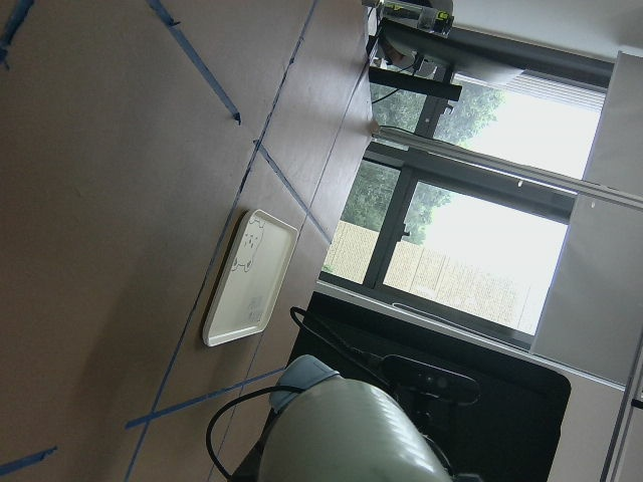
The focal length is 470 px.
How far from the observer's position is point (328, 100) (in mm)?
922

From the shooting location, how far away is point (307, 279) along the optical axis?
1.275 m

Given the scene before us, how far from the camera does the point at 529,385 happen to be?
2015mm

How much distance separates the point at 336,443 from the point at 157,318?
16.05 inches

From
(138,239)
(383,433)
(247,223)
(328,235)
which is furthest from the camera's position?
(328,235)

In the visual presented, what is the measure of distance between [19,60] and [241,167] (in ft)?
1.185

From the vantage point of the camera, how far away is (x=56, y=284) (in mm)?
371

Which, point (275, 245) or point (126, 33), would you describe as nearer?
point (126, 33)

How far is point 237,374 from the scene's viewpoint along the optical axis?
92.4 cm

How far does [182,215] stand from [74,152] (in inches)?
7.21

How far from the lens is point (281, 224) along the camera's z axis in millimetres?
863

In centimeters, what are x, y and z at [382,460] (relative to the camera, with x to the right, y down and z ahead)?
(2.3, 8.2, 17.6)

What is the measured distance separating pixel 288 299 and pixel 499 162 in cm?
78.6

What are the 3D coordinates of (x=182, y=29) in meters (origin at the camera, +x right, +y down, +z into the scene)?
(-0.125, -0.193, 0.419)

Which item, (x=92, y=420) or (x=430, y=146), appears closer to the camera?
(x=92, y=420)

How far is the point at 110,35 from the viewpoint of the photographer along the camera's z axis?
0.342 meters

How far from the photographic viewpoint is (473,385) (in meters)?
0.521

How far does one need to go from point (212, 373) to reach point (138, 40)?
0.564 meters

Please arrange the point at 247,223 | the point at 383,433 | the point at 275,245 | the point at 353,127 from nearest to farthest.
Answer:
1. the point at 383,433
2. the point at 247,223
3. the point at 275,245
4. the point at 353,127

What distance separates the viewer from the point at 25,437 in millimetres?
391

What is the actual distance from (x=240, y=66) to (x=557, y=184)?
113.8 centimetres

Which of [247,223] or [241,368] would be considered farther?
[241,368]

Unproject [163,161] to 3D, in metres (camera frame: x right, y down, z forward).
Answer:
(-0.155, -0.081, 0.457)
